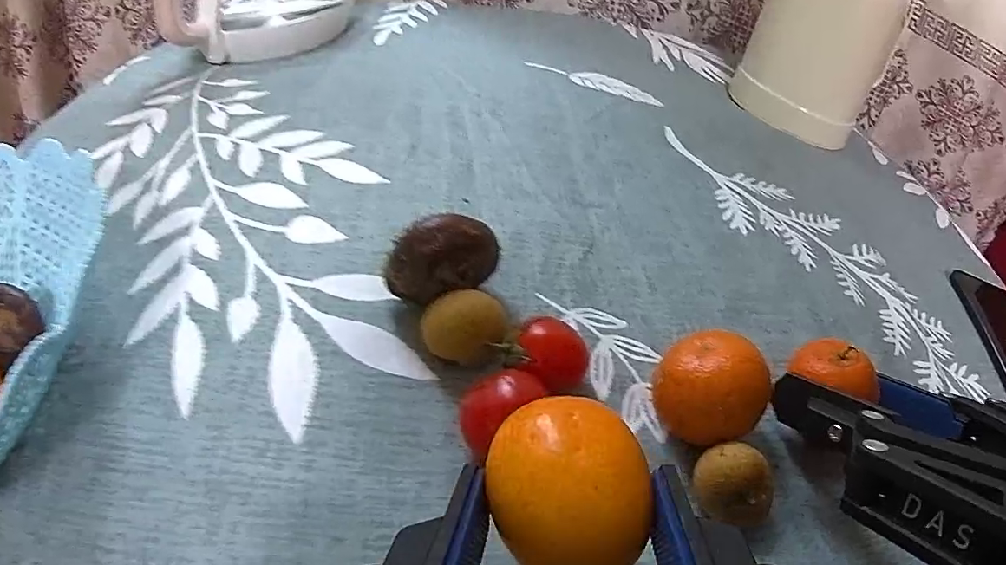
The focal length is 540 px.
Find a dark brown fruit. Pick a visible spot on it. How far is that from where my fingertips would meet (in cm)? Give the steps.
Where the fingertips would meet: pixel (564, 487), depth: about 13.1 cm
Dark brown fruit: pixel (442, 255), depth: about 17.7 cm
Forward = object depth - fingertip depth = 17.7 - 13.1 = 4.6 cm
Right of the fingertips: about -4.2 cm
Down from the fingertips: about -6.6 cm
Total distance = sqrt(forward^2 + right^2 + down^2) = sqrt(4.6^2 + (-4.2)^2 + (-6.6)^2) = 9.1 cm
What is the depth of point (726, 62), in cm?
51.7
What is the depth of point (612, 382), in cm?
19.2
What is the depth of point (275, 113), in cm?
27.4
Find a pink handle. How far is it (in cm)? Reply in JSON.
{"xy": [168, 20], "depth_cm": 26.6}
